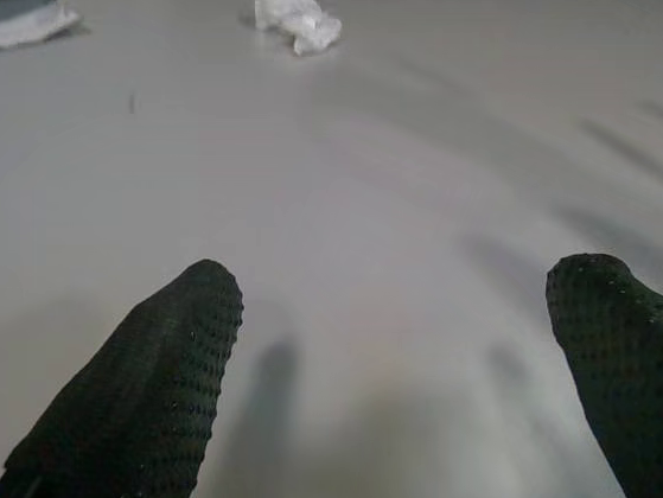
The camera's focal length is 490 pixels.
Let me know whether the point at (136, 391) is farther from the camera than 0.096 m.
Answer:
no
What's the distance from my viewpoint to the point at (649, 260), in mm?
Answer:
Roughly 216 mm from the viewpoint.
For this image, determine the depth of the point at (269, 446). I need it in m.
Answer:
Estimated at 0.137 m.
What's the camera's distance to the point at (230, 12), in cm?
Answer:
It's 41.2 cm away.
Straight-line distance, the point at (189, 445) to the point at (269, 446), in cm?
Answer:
It comes to 7.0 cm.
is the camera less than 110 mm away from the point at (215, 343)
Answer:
yes
